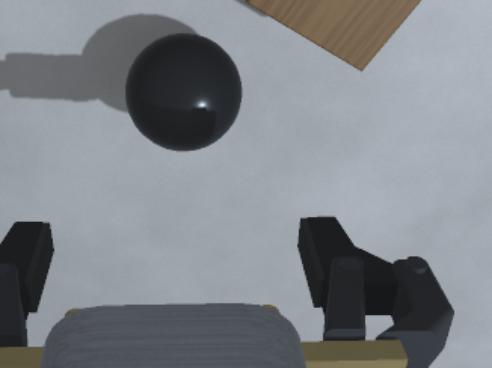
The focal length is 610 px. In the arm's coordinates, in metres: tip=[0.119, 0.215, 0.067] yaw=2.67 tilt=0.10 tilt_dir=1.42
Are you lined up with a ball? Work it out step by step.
Ball: at (183, 93)
Going straight down, the gripper lands at: (171, 137)
Error right in the picture ≈ 0.004 m
Error up in the picture ≈ 0.016 m
Picture right, in the arm's axes = (cos(yaw), sin(yaw)) = (cos(2.67), sin(2.67)) = (-0.891, 0.454)
Picture up, in the arm's axes = (-sin(yaw), cos(yaw)) = (-0.454, -0.891)
Move = error right × picture right + error up × picture up = 0.004 × (-0.891, 0.454) + 0.016 × (-0.454, -0.891) = (-0.011, -0.012) m
New position = tip + move = (0.119, 0.215) + (-0.011, -0.012) = (0.108, 0.203) m
Length of the move = √((-0.011)² + (-0.012)²) = 0.016 m
Lined up (within 0.02 m)? 0.016 < 0.02, so yes
